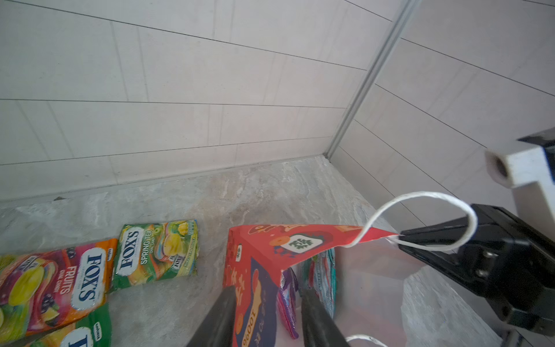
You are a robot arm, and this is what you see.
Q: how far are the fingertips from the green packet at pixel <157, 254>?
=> 348 mm
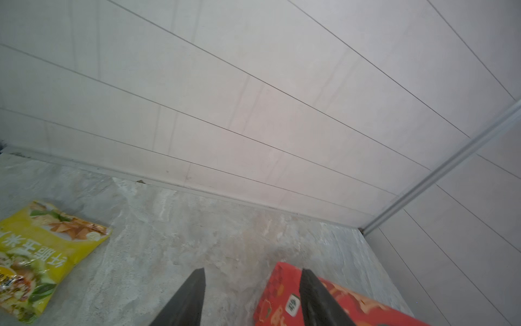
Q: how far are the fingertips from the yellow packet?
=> 339 mm
